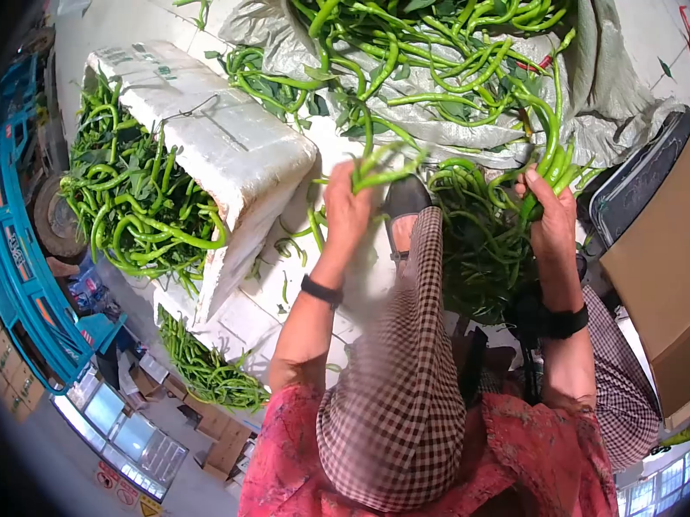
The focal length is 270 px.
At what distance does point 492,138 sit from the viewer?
329mm

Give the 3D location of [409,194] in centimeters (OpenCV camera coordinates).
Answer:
(10.9, -10.9, 43.1)

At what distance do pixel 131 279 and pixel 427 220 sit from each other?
1990 mm

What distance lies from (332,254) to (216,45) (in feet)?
1.746

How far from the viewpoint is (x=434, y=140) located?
368 mm

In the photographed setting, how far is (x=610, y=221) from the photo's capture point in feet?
0.867

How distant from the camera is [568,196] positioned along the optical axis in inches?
8.99

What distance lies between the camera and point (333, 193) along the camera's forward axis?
1.195 feet

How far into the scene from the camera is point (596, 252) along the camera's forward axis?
380 millimetres

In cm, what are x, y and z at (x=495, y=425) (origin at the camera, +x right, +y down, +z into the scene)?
(12.2, 14.4, 16.4)

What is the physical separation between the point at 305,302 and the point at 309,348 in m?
0.067

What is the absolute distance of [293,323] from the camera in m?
0.368

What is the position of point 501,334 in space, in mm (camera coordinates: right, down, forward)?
(415, 213, 600)

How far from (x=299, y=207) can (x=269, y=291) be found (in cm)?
32.5

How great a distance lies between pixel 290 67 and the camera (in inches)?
14.12

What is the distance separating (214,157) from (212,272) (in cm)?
18.9

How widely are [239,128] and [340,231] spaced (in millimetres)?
231

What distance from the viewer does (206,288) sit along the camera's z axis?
43.5 cm
